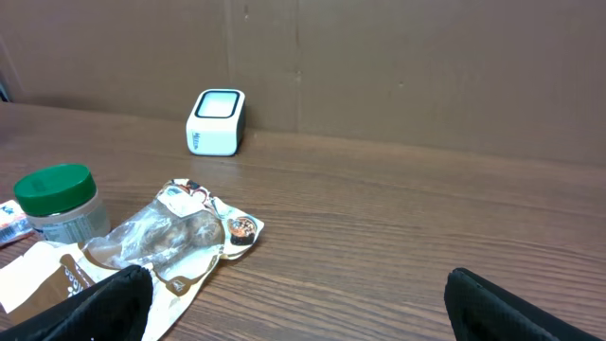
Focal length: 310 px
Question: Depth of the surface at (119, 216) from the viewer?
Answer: about 39.9 centimeters

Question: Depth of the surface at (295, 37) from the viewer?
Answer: about 56.1 centimeters

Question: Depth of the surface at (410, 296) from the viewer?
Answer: about 29.8 centimeters

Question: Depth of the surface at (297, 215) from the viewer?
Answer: about 40.7 centimeters

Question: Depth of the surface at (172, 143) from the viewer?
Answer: about 59.7 centimeters

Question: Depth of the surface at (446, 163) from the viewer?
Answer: about 53.9 centimeters

